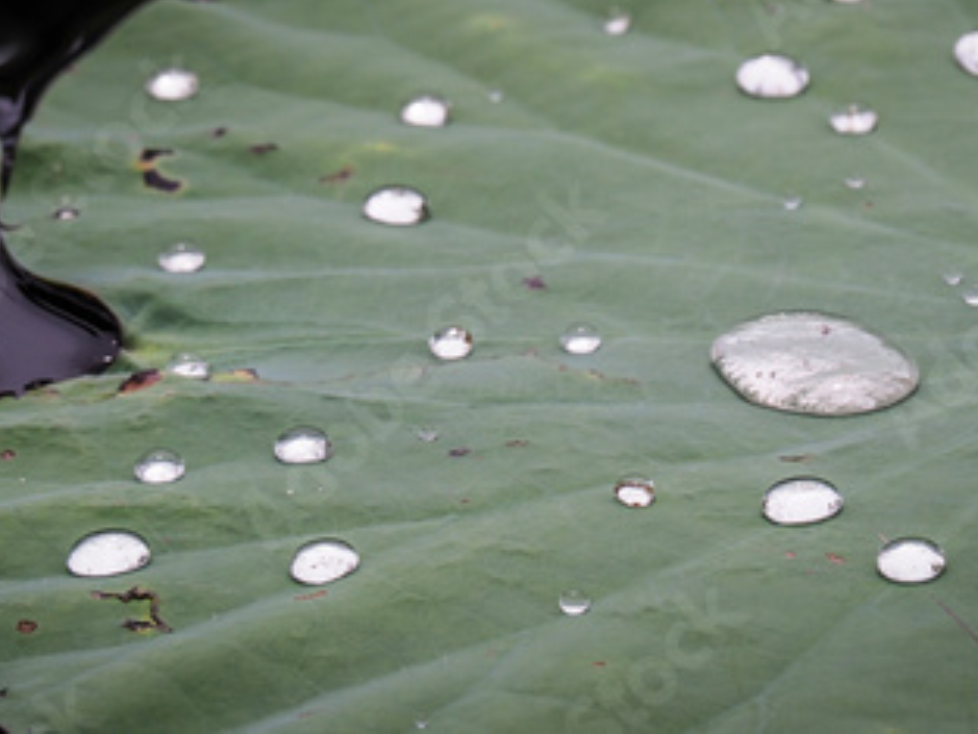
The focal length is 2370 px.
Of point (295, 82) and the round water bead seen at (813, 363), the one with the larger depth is point (295, 82).
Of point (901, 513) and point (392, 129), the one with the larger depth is point (392, 129).
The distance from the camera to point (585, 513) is 29 cm.
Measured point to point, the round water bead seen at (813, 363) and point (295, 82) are 11 cm apart.
